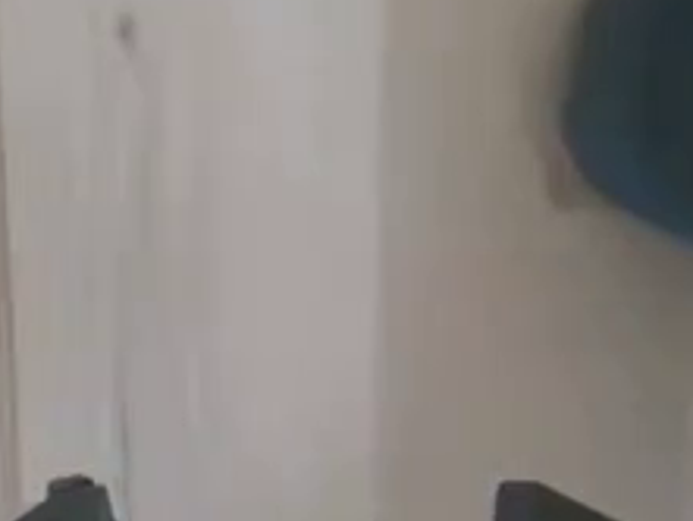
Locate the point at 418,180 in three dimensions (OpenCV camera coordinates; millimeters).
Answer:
(17, -20, 268)

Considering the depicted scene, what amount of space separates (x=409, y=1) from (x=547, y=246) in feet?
0.243

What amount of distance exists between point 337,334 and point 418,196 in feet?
0.135

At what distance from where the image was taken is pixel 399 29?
0.262m

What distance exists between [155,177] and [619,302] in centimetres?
13.3

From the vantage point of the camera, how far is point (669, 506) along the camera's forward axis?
30.5cm

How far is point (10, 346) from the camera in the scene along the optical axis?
23.7cm

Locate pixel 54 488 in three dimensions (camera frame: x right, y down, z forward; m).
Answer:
(-0.073, 0.056, 0.243)

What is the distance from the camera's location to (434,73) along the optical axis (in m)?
0.267

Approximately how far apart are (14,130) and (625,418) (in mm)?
184

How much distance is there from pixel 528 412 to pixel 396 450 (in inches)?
1.54

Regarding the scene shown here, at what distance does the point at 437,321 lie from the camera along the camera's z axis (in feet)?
0.898

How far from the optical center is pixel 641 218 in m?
0.290

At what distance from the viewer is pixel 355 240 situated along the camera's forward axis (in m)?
0.264

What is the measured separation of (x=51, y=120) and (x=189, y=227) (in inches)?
1.63

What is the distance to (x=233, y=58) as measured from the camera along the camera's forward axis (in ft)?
0.816

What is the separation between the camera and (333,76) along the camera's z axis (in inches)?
10.14

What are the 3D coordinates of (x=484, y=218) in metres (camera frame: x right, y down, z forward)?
(0.035, -0.010, 0.275)
